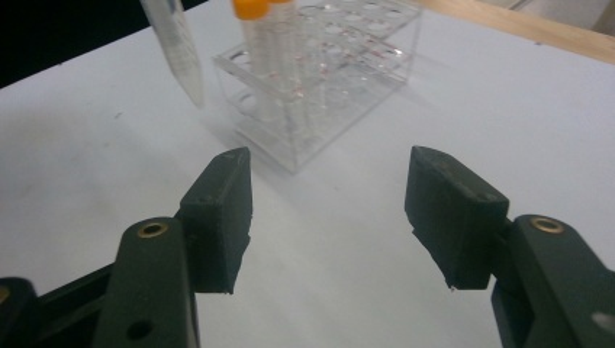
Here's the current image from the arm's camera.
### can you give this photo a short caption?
a dark gripper reaches toward a clear rack of tubes on a white table.

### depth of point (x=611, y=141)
The camera is separated from point (x=611, y=141) by 0.243 meters.

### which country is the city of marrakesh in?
marrakesh is in morocco.

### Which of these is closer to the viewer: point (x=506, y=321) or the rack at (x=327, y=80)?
Comparing point (x=506, y=321) with the rack at (x=327, y=80), the nearer to the camera is point (x=506, y=321).

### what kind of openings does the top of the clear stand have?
rows of round holes

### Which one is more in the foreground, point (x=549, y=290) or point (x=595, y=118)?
Comparing point (x=549, y=290) and point (x=595, y=118), the smaller distance from the camera belongs to point (x=549, y=290).

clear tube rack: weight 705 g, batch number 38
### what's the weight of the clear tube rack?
705 g

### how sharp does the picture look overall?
it's a bit soft and blurry, especially around the tubes and rack.

